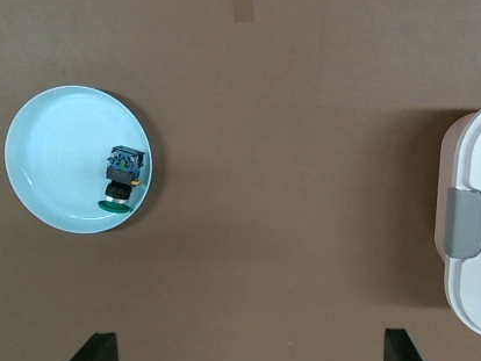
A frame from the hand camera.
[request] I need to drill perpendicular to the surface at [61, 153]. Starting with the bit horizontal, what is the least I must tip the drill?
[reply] 89°.
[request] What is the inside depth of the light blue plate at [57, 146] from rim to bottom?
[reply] 1.5 centimeters.
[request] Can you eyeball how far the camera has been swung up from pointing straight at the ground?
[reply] 14°.
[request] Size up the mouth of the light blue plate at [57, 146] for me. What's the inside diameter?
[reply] 17.3 centimeters.
